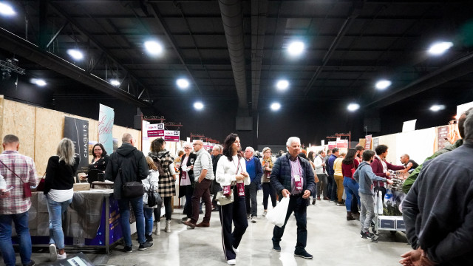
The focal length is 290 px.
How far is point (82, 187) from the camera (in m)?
4.484
